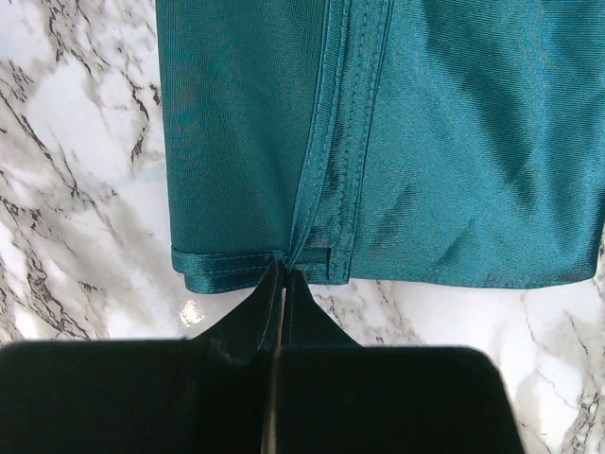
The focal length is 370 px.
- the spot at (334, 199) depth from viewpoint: 15 cm
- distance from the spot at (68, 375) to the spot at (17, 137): 14 cm
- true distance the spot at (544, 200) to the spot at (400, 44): 9 cm
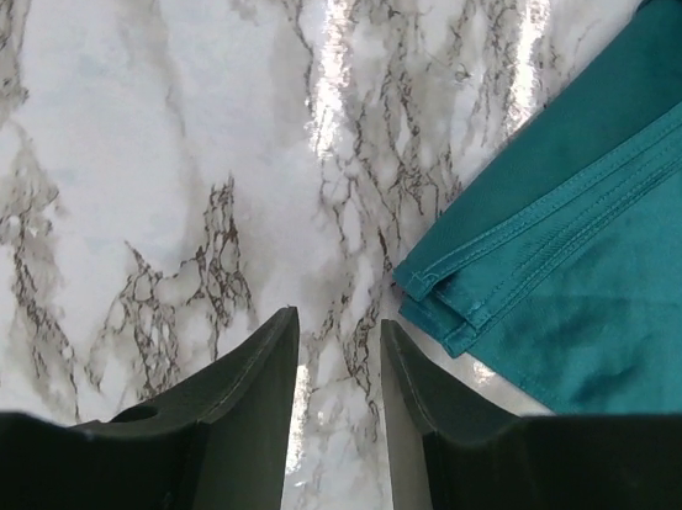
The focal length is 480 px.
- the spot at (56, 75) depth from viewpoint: 23 cm
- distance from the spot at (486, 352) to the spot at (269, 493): 15 cm
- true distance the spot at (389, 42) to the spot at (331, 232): 9 cm
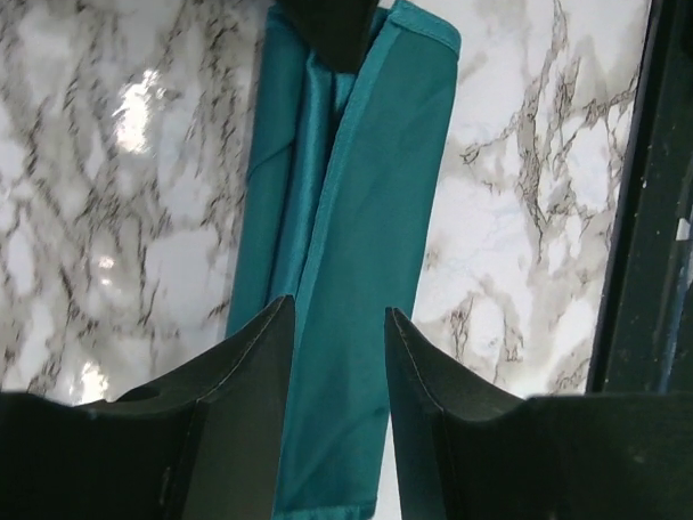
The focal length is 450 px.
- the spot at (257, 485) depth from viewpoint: 10 cm
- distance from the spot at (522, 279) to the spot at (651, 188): 13 cm
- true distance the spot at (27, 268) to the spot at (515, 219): 24 cm
